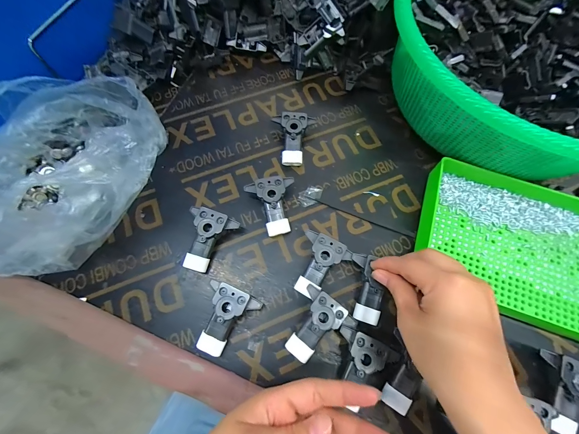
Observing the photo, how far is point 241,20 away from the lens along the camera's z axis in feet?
1.194

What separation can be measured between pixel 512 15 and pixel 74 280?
0.579m

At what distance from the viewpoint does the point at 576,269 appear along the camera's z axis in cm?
28.5

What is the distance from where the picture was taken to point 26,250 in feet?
0.752

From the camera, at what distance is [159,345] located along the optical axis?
0.250 metres

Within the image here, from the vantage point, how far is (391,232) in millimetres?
306

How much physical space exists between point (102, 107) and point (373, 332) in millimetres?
413

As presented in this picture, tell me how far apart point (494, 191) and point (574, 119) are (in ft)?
0.322

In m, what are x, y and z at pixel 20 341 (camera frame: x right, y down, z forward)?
(-0.971, 0.449, 0.908)

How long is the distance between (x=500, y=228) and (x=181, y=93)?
0.452 meters

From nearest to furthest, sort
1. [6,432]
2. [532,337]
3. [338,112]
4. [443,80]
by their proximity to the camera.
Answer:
[443,80] → [532,337] → [338,112] → [6,432]

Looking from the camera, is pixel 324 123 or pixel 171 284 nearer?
pixel 171 284

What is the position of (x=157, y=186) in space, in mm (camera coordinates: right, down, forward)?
(-171, -39, 328)

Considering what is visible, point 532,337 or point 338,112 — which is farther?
point 338,112

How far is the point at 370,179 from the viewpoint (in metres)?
0.330

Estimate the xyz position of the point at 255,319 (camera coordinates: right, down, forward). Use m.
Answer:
(-0.036, 0.107, 0.267)

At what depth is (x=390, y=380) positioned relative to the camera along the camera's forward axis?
0.801ft

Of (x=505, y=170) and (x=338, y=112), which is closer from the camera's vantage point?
(x=505, y=170)

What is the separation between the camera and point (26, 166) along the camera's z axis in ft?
0.984

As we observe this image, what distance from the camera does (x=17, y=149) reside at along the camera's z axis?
0.287 meters

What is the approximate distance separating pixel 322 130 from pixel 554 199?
0.286m

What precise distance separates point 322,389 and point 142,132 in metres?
0.295

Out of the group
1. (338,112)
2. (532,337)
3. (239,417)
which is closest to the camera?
(239,417)
